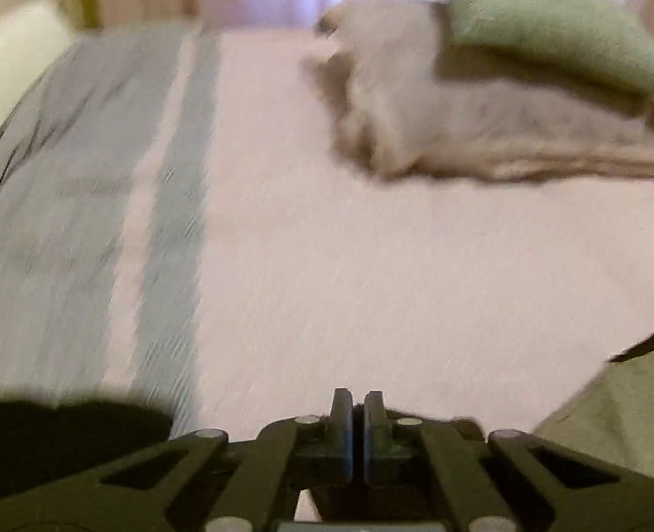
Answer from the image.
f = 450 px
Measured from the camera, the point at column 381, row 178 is 22.9 inches away.
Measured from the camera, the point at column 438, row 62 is 22.3 inches away.
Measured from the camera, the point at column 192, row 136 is 25.3 inches away.
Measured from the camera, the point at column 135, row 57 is 34.5 inches away.
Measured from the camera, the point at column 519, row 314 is 16.8 inches away.
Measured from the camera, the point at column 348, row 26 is 25.8 inches away.
